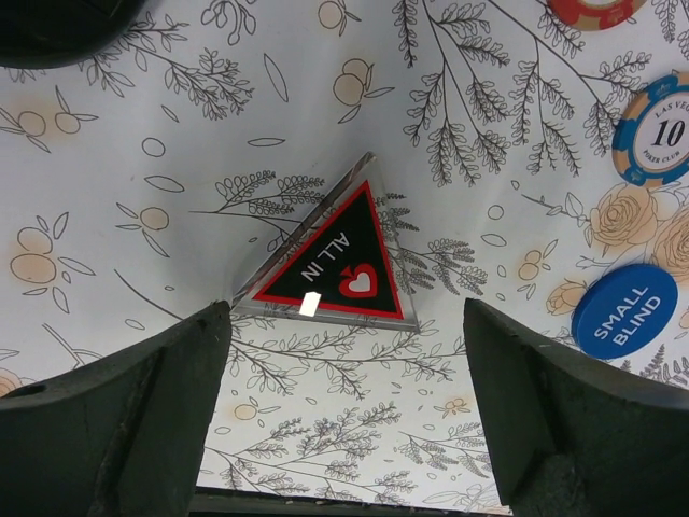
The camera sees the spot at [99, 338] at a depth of 0.150 m.
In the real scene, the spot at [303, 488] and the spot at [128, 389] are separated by 0.151 m, point to point.
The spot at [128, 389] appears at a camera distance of 0.082 m.
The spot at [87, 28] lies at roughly 0.096 m from the camera.
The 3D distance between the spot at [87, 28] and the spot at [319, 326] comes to 0.115 m.
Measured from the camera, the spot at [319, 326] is 0.164 m away.
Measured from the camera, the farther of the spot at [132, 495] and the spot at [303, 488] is the spot at [303, 488].
